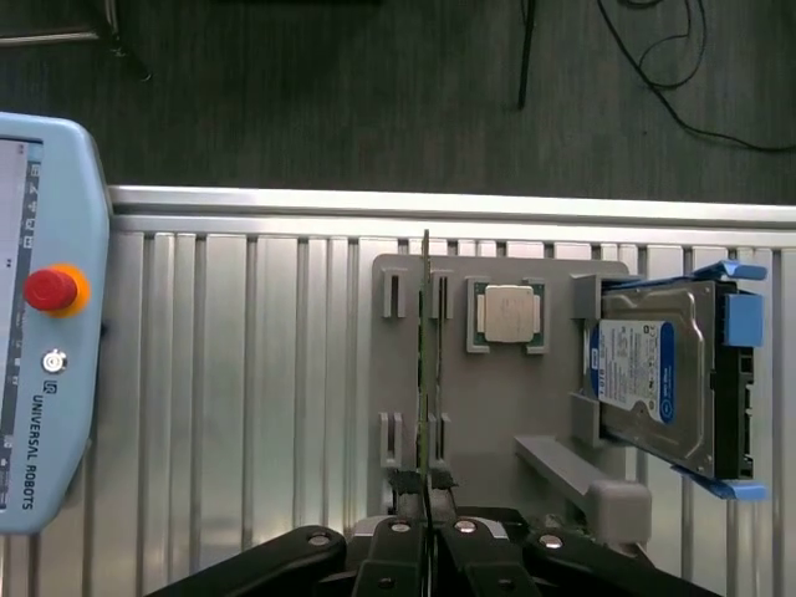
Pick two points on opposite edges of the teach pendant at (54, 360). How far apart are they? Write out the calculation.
Real size ≈ 28.3 cm
Opposite edges: (54, 118), (54, 515)
Size in pixels = 515 − 118 = 397 px
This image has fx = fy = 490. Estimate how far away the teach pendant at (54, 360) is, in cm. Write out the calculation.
Distance = focal length × real size ÷ size in pixels = 490 × 28.3 ÷ 397 = 34.9 cm
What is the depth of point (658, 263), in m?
0.406
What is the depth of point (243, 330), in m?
0.382
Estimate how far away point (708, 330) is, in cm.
24.9
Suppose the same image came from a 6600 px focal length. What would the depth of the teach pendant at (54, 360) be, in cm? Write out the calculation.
Distance = focal length × real size ÷ size in pixels = 6600 × 28.3 ÷ 397 = 470.5 cm
